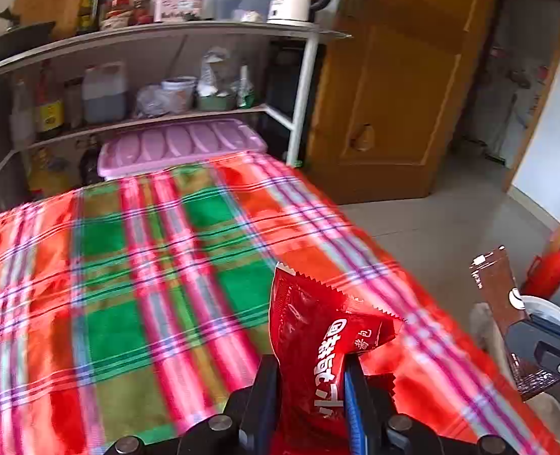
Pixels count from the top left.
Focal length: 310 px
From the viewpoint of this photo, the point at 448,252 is 4.0 ft away.
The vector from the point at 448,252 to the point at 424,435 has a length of 4.4 ft.
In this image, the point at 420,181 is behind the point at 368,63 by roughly 1.6 ft.
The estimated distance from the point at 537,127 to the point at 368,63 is 5.8 ft.
